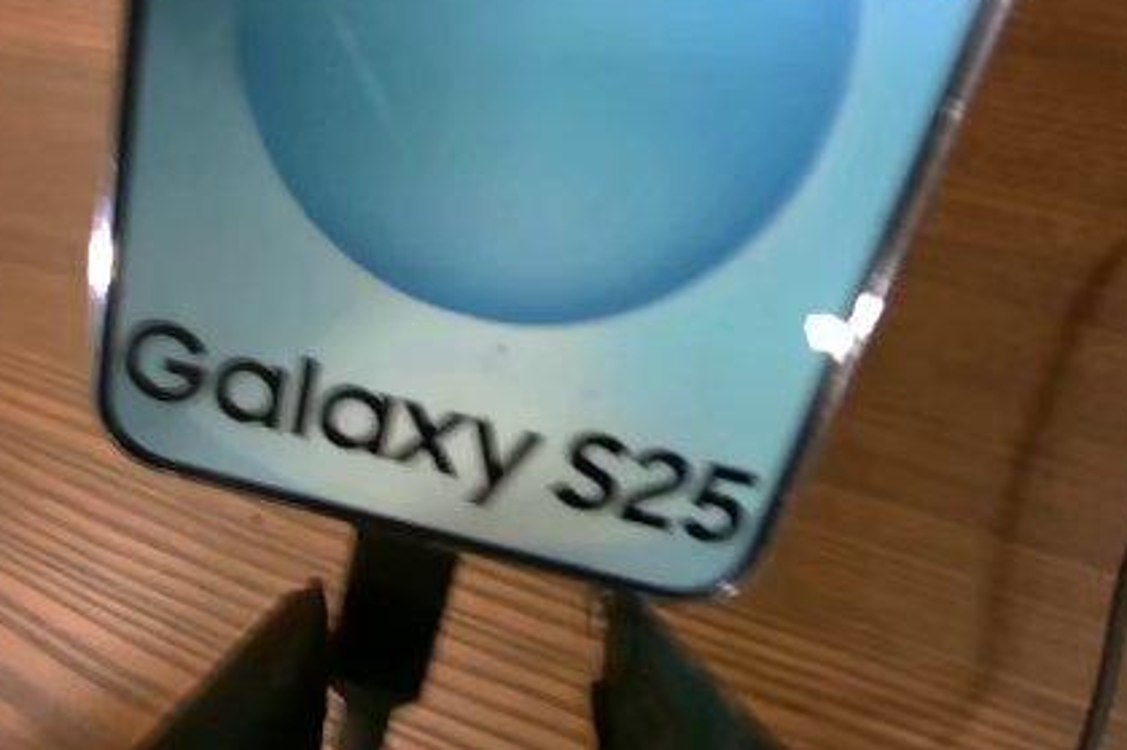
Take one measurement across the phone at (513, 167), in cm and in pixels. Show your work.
True span ≈ 6.9 cm
Edges: (123, 119), (913, 217)
Span in the image = √((913 − 123)² + (217 − 119)²) = 796 px
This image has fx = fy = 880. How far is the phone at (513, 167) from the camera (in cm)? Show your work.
Depth = focal length × true span ÷ span in the image = 880 × 6.9 ÷ 796 = 7.6 cm
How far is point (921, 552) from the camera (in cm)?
25.1
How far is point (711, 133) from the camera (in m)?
0.07
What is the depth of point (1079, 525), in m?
0.24
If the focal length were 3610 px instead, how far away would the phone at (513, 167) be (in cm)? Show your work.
Depth = focal length × true span ÷ span in the image = 3610 × 6.9 ÷ 796 = 31.3 cm
